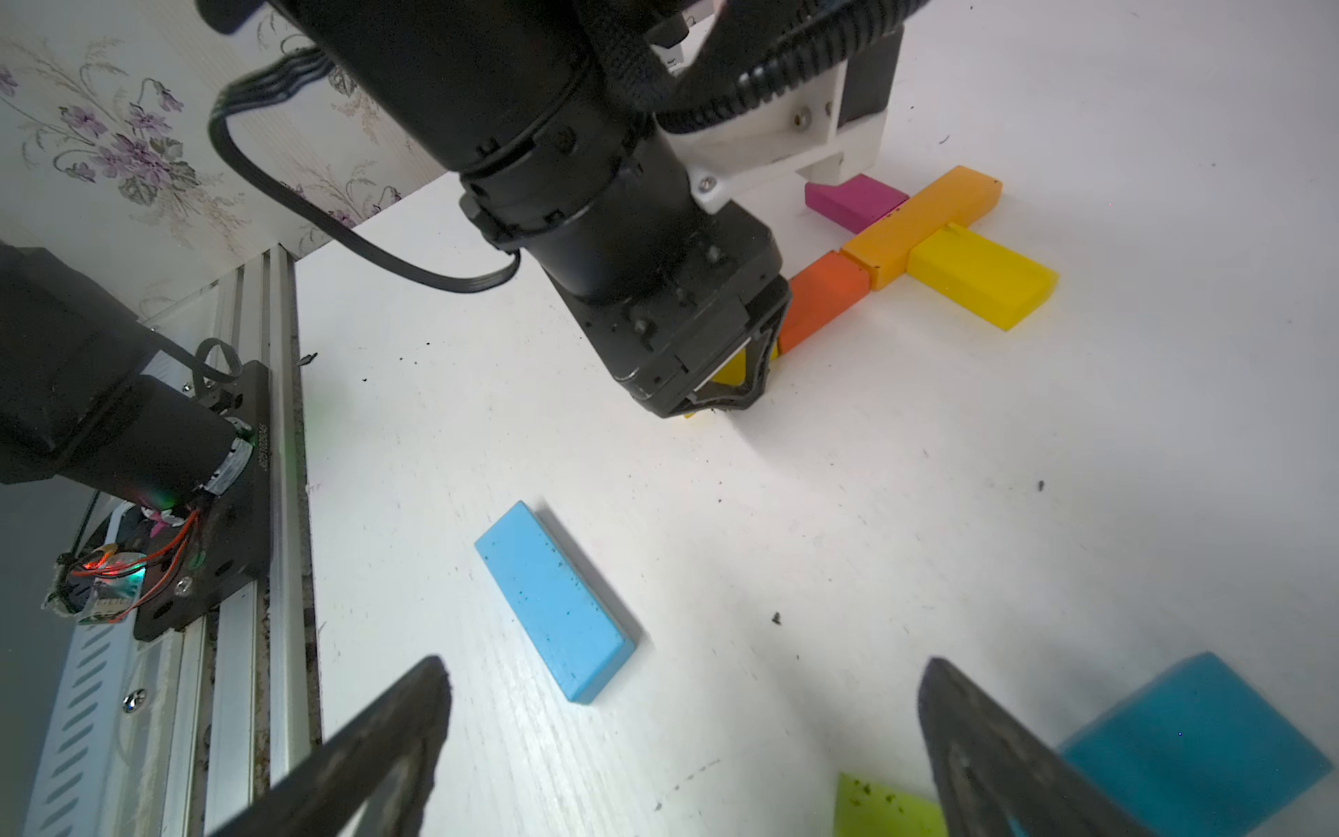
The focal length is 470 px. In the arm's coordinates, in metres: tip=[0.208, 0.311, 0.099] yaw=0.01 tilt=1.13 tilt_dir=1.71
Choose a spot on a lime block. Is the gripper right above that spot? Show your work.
Lime block: at (880, 808)
Where the gripper would land: (740, 732)
Error right in the image ≈ 0.041 m
Error up in the image ≈ -0.018 m
Image right, in the arm's axes = (cos(yaw), sin(yaw)) = (cos(0.01), sin(0.01)) = (1.000, 0.010)
Image up, in the arm's axes = (-sin(yaw), cos(yaw)) = (-0.010, 1.000)
Move = error right × image right + error up × image up = 0.041 × (1.000, 0.010) + (-0.018) × (-0.010, 1.000) = (0.041, -0.018) m
Goal = tip + move = (0.208, 0.311) + (0.041, -0.018) = (0.249, 0.293) m
Distance to move = √(0.041² + (-0.018)²) = 0.045 m
Lined up (within 0.02 m)? 0.045 ≥ 0.02, so no
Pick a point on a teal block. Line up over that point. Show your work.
Teal block: at (1188, 739)
Where the gripper would land: (740, 732)
Error right in the image ≈ 0.125 m
Error up in the image ≈ -0.003 m
Image right, in the arm's axes = (cos(yaw), sin(yaw)) = (cos(0.01), sin(0.01)) = (1.000, 0.010)
Image up, in the arm's axes = (-sin(yaw), cos(yaw)) = (-0.010, 1.000)
Move = error right × image right + error up × image up = 0.125 × (1.000, 0.010) + (-0.003) × (-0.010, 1.000) = (0.125, -0.002) m
Goal = tip + move = (0.208, 0.311) + (0.125, -0.002) = (0.333, 0.309) m
Distance to move = √(0.125² + (-0.002)²) = 0.125 m
Lined up to begin with (within 0.02 m)? 0.125 ≥ 0.02, so no
